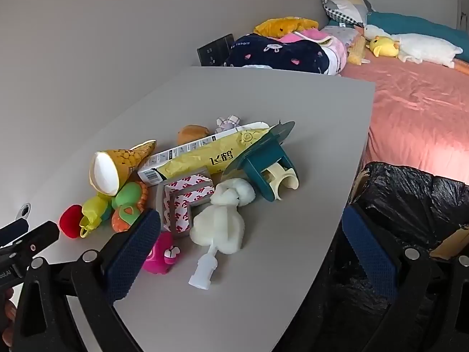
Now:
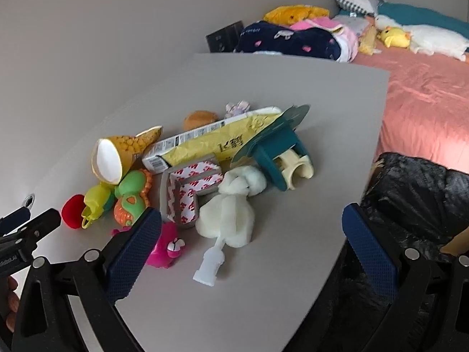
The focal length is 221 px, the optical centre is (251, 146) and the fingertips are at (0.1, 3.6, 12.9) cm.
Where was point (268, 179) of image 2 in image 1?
[256, 190]
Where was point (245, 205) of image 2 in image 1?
[236, 215]
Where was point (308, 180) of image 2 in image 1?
[294, 191]
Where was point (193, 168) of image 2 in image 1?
[187, 181]
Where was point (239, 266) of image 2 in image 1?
[231, 271]
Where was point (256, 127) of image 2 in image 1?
[245, 141]
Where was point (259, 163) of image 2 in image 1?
[248, 176]
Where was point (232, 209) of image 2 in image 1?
[224, 218]
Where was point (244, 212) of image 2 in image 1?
[235, 222]
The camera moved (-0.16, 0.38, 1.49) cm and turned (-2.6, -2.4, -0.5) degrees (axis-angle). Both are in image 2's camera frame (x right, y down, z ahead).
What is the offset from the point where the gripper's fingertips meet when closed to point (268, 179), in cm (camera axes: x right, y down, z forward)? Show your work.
Match in image 1: (256, 190)
Lens distortion: small
With the camera's turn undone = (256, 190) rotated by (2.6, 2.4, 0.5) degrees = (265, 180)
Shift in x = 265 - 268 = -3 px, too small to triangulate
Estimated depth ≈ 20.5 cm
Right of the camera = (x - centre x) × depth / focal length = (268 - 251) × 20.5 / 221 = 1.6 cm
Down from the camera = (y - centre y) × depth / focal length = (179 - 146) × 20.5 / 221 = 3.1 cm
Offset = (right, down, depth) - fingertips = (1.6, 3.1, 20.5) - (0.1, 3.6, 12.9) = (1.5, -0.5, 7.6) cm
Between the fingers? no
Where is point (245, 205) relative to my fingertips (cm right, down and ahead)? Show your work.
Match in image 1: (236, 215)
Lens distortion: small
With the camera's turn undone = (236, 215) rotated by (2.6, 2.4, 0.5) degrees = (245, 204)
Shift in y = 204 - 205 = -1 px, too small to triangulate
Estimated depth ≈ 17.4 cm
Right of the camera ≈ -0.5 cm
Down from the camera ≈ 4.8 cm
Offset = (right, down, depth) - fingertips = (-0.5, 4.8, 17.4) - (0.1, 3.6, 12.9) = (-0.6, 1.2, 4.5) cm
Between the fingers? no
